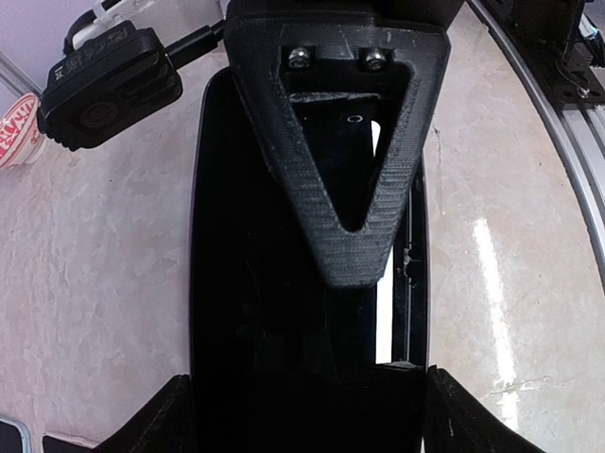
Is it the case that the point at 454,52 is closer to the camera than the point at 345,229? nope
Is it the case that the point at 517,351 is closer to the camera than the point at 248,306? nope
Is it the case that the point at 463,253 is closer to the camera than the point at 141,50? nope
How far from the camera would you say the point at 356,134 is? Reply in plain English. 9.1 centimeters or so.
